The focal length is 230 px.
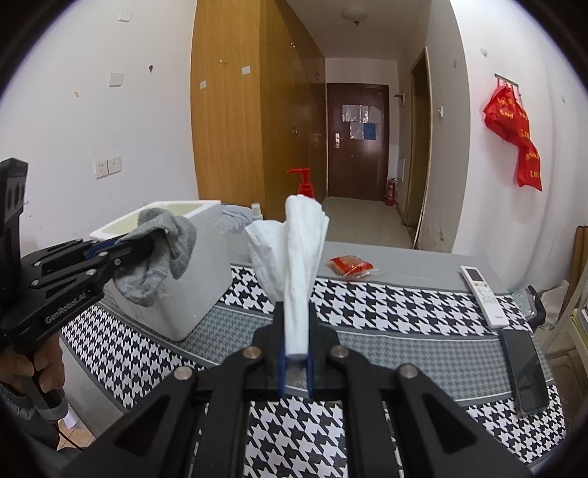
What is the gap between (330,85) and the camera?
2971 millimetres

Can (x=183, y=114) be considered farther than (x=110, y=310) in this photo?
Yes

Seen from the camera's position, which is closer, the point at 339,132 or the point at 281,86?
the point at 281,86

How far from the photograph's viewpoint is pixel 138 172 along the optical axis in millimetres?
1061

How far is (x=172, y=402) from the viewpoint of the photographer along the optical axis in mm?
46

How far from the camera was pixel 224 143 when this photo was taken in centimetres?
140.2

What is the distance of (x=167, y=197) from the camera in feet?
4.39

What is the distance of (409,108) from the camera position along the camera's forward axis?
2.18 m

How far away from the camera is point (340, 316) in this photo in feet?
1.09

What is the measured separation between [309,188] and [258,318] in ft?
0.76

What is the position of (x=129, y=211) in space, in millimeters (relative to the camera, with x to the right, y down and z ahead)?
(-969, -225, 1048)

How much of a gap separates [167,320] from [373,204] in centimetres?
358.5

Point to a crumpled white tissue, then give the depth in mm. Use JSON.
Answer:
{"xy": [294, 243], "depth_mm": 133}

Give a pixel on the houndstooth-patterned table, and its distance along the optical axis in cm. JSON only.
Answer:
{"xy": [404, 305], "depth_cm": 34.0}

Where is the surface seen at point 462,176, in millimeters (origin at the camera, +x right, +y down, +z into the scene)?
(989, -434, 997)

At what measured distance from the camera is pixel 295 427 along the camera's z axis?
0.18 m

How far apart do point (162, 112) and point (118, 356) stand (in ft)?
4.92

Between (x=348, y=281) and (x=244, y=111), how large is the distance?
135.6 centimetres

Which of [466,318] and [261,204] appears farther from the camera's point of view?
[261,204]
